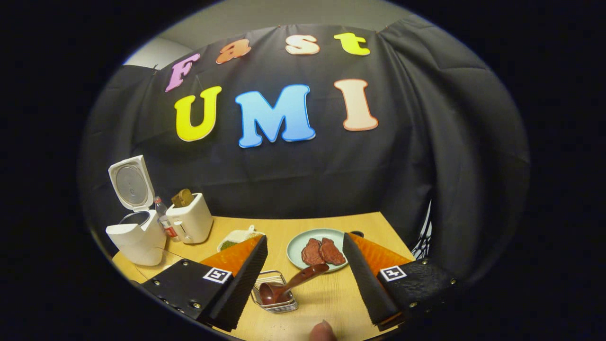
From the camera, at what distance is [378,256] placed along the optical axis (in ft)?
0.290

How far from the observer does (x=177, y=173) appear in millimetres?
663

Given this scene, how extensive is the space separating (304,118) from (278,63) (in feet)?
1.271

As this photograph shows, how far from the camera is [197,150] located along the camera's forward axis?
64.7 centimetres

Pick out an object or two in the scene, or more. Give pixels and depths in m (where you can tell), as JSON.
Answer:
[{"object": "small bottle", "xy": [163, 219]}, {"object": "wire chopstick holder", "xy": [275, 303]}, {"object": "pale green plate", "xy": [294, 248], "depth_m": 0.418}, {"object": "small white dish", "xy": [234, 238], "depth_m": 0.467}, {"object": "white toaster", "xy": [191, 219], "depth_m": 0.407}, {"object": "dark wooden spoon", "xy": [291, 283]}]

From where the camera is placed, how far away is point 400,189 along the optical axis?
0.630 meters

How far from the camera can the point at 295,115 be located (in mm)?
629

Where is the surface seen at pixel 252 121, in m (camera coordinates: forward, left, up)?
(0.635, 0.237, 0.276)

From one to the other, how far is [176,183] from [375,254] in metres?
1.010

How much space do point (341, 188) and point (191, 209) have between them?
638 mm

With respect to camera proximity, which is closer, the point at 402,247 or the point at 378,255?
the point at 378,255

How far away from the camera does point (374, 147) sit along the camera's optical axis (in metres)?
0.624

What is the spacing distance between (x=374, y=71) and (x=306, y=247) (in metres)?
0.931

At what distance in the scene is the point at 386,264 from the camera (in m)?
0.075

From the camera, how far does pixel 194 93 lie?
56.5cm

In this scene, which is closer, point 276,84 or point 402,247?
point 402,247

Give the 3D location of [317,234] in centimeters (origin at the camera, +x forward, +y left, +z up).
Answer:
(48.3, -4.7, -23.7)
